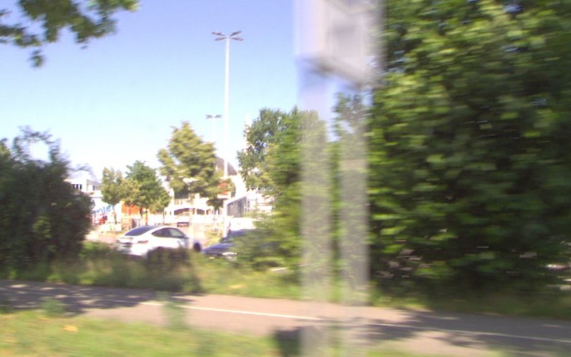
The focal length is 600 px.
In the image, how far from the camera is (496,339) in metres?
7.89

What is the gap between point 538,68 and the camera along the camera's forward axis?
33.9ft

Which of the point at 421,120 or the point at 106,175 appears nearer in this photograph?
the point at 421,120

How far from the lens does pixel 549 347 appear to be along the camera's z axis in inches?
292

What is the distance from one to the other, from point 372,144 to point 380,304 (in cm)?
294

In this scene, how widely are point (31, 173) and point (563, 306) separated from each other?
1322 cm

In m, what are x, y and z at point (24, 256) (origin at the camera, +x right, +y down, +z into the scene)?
(-7.34, 2.08, 16.10)

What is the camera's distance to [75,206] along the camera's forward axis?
1680 cm

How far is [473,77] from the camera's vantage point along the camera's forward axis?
33.3 feet

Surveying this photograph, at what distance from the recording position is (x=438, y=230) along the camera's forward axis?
10886mm

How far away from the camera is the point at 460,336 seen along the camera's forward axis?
8.02m

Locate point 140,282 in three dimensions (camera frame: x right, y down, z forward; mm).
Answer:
(-3351, 2306, 13567)

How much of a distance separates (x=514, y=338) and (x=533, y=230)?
2719mm

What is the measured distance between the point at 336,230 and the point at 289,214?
1006 millimetres

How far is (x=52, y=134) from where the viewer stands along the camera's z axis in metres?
18.0

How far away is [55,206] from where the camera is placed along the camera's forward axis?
18.0 meters

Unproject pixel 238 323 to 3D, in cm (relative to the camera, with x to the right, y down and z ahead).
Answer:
(-70, 203, 869)

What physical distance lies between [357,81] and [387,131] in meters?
7.01

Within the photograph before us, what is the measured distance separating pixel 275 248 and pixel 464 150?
4484mm

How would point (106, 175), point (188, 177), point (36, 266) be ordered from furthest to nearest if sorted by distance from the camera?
point (106, 175) > point (188, 177) > point (36, 266)

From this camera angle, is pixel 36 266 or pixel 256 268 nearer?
pixel 256 268

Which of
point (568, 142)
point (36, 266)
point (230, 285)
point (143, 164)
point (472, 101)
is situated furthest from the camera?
point (143, 164)

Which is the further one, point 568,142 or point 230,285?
point 230,285
